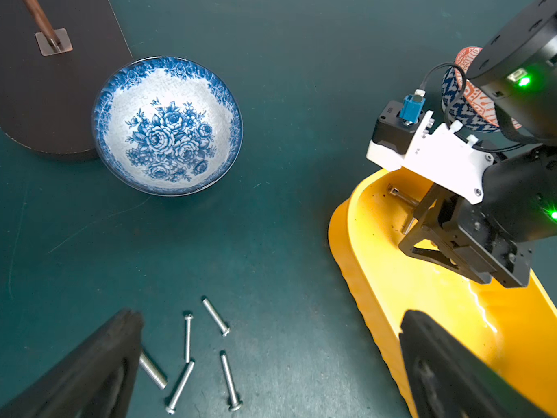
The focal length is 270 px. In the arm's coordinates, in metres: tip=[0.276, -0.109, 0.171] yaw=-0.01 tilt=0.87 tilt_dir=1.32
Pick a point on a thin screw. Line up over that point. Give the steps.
Thin screw: pixel (207, 302)
Where the gripper would land: (223, 302)
Error right in the image ≈ -0.014 m
Error up in the image ≈ 0.000 m
Image right, in the arm's axes = (cos(yaw), sin(yaw)) = (cos(-0.01), sin(-0.01)) = (1.000, -0.010)
Image up, in the arm's axes = (-sin(yaw), cos(yaw)) = (0.010, 1.000)
Move = error right × image right + error up × image up = -0.014 × (1.000, -0.010) + 0.000 × (0.010, 1.000) = (-0.014, 0.000) m
Target = tip + move = (0.276, -0.109) + (-0.014, 0.000) = (0.262, -0.109) m
Distance to move = √((-0.014)² + 0.000²) = 0.014 m
Already lined up (within 0.02 m)? 0.014 < 0.02, so yes
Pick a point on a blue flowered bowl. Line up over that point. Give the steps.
Blue flowered bowl: pixel (166, 117)
Where the gripper would land: (223, 302)
Error right in the image ≈ -0.066 m
Error up in the image ≈ 0.154 m
Image right, in the arm's axes = (cos(yaw), sin(yaw)) = (cos(-0.01), sin(-0.01)) = (1.000, -0.010)
Image up, in the arm's axes = (-sin(yaw), cos(yaw)) = (0.010, 1.000)
Move = error right × image right + error up × image up = -0.066 × (1.000, -0.010) + 0.154 × (0.010, 1.000) = (-0.064, 0.155) m
Target = tip + move = (0.276, -0.109) + (-0.064, 0.155) = (0.212, 0.046) m
Distance to move = √((-0.064)² + 0.155²) = 0.168 m
Already lined up (within 0.02 m)? 0.168 ≥ 0.02, so no
